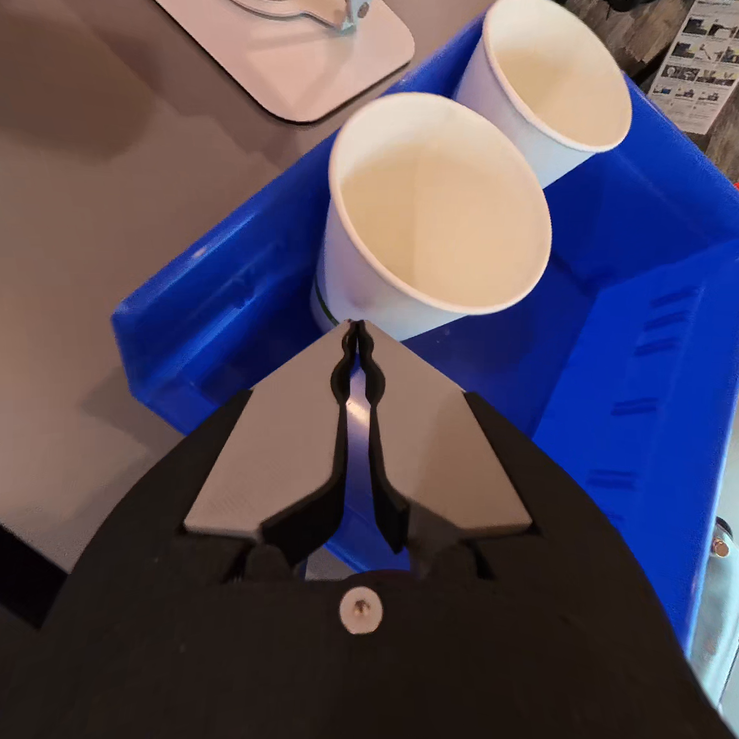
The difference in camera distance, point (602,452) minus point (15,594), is 2 inches.
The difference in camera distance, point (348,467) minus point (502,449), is 5 inches.
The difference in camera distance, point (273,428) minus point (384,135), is -2 inches.
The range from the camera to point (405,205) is 6 inches.
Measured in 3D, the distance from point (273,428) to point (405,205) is 4 inches.
